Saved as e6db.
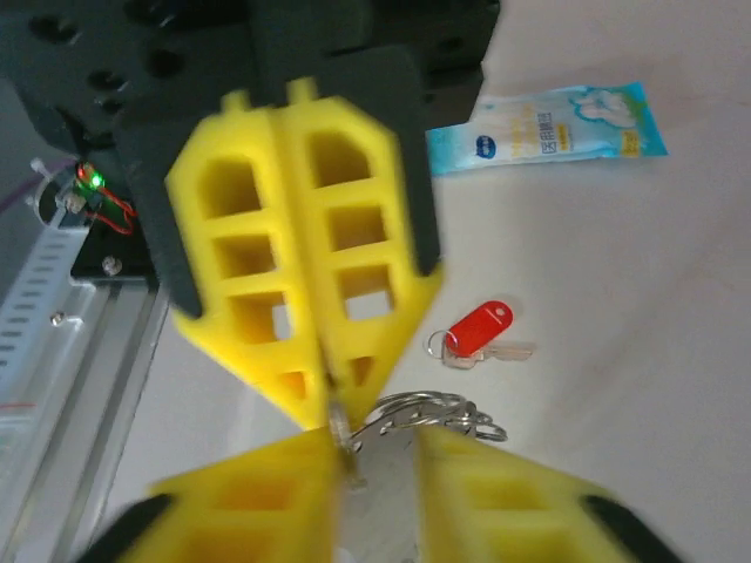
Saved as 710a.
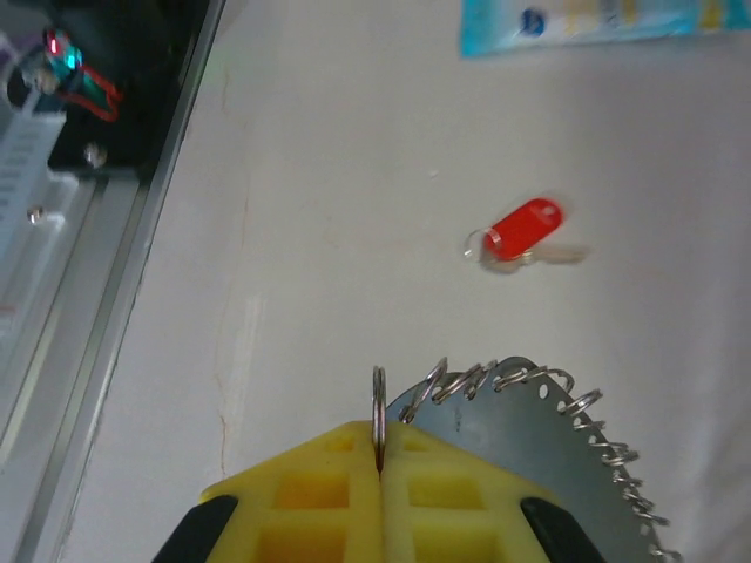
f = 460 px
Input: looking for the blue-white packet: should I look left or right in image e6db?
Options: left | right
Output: right
